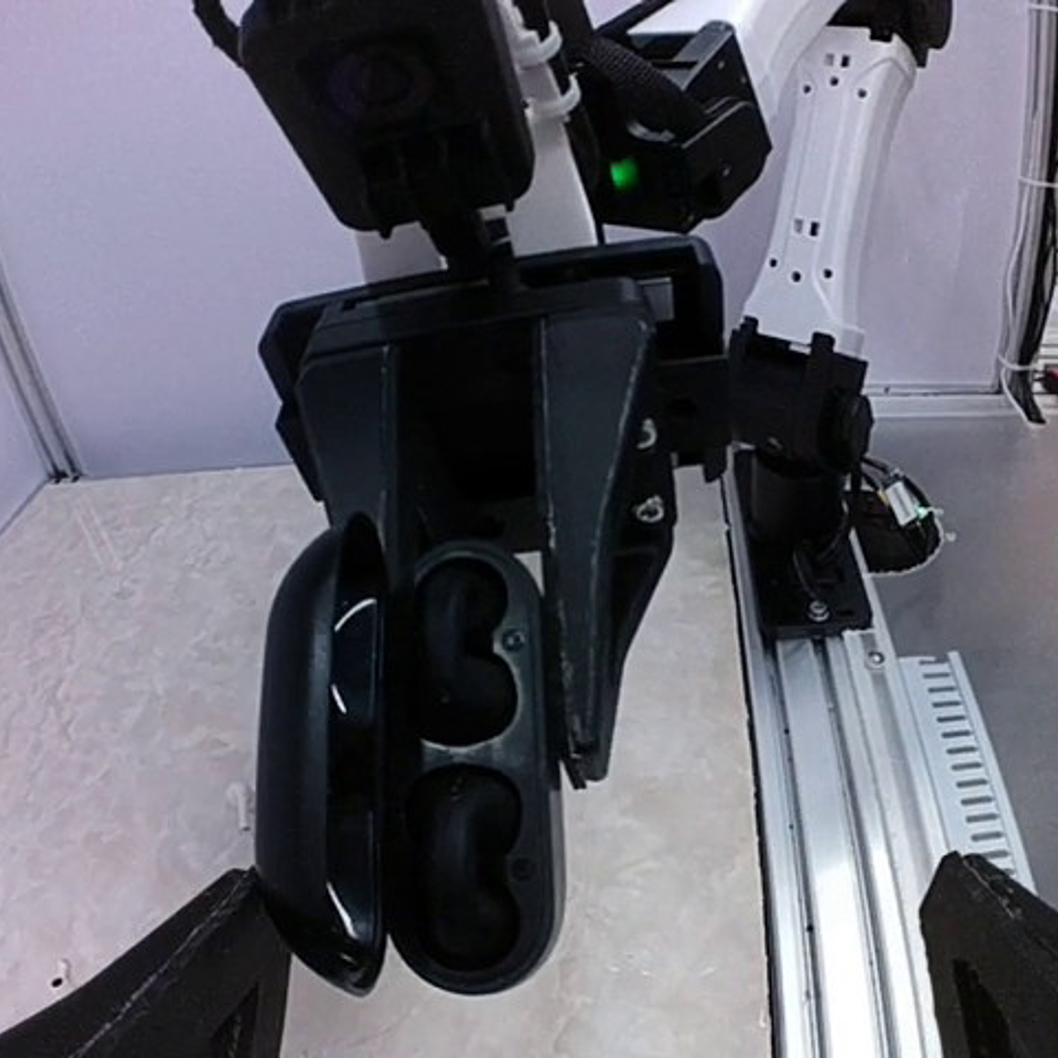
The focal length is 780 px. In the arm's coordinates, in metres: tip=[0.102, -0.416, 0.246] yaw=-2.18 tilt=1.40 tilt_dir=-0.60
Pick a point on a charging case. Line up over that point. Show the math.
Charging case: at (470, 772)
Spot straight below the gripper: below the image
Gap right in the image ≈ -0.017 m
Gap up in the image ≈ 0.017 m
Image right, in the arm's axes = (cos(yaw), sin(yaw)) = (cos(-2.18), sin(-2.18)) = (-0.572, -0.820)
Image up, in the arm's axes = (-sin(yaw), cos(yaw)) = (0.820, -0.572)
Move = gap right · image right + gap up · image up = -0.017 · (-0.572, -0.820) + 0.017 · (0.820, -0.572) = (0.024, 0.004) m
New position = tip + move = (0.102, -0.416) + (0.024, 0.004) = (0.126, -0.412) m
Distance to move = √(0.024² + 0.004²) = 0.024 m
Lined up before the move (within 0.02 m)? 0.024 ≥ 0.02, so no
